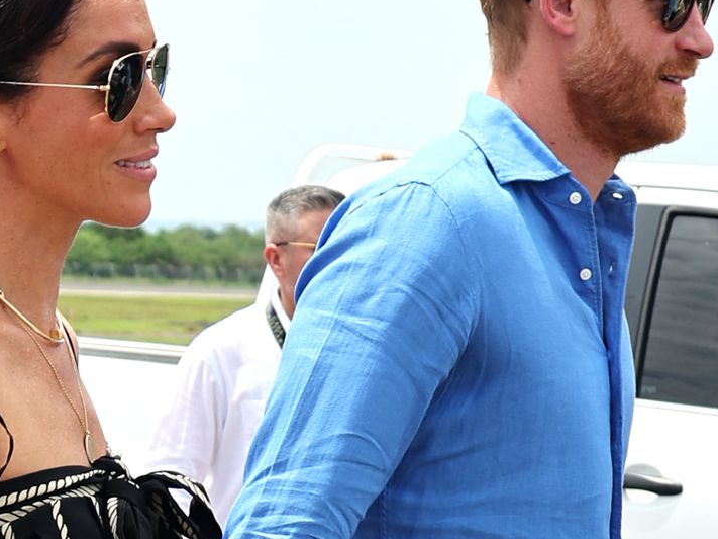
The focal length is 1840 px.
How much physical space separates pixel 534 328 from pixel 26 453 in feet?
2.44

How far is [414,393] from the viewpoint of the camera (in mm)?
2110

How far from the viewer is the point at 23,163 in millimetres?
1845

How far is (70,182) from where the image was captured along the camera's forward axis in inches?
72.9

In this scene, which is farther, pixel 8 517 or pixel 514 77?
pixel 514 77

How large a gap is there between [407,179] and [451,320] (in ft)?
0.71

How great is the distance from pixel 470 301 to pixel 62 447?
0.60m

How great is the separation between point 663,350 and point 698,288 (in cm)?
19

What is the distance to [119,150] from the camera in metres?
1.85

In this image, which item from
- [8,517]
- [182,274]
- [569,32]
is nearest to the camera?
[8,517]

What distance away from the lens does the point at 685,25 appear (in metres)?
2.52

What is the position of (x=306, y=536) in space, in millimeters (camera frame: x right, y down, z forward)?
(-57, 290, 2010)

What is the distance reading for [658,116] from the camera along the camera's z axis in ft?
8.23

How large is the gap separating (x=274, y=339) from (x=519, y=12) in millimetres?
2717

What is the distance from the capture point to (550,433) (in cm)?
222

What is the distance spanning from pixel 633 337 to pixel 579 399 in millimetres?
2776

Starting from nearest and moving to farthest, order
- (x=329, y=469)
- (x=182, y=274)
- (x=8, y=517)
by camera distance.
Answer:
(x=8, y=517), (x=329, y=469), (x=182, y=274)

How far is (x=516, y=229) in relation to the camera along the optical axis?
2.28m

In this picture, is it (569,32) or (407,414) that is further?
(569,32)

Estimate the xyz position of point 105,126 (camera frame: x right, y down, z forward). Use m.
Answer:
(-0.25, -0.14, 1.84)

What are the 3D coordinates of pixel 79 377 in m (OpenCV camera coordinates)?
(-0.31, 0.12, 2.01)

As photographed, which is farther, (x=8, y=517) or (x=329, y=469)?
(x=329, y=469)

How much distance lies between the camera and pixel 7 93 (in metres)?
1.84
